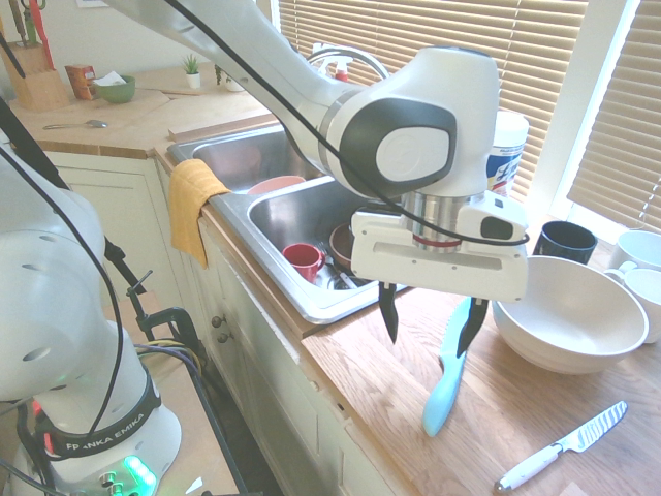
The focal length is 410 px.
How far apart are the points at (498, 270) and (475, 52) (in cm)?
21.6
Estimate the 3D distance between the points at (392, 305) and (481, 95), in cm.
26.1
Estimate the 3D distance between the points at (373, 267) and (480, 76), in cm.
23.2
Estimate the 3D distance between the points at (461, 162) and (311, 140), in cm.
14.4
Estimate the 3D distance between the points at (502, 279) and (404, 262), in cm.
10.6
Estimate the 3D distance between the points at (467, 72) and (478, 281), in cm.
21.6
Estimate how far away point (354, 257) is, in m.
0.495
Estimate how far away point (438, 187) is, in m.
0.397
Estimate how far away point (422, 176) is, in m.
0.355
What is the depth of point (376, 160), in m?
0.337
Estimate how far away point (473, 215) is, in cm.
40.3
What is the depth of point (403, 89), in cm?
34.4
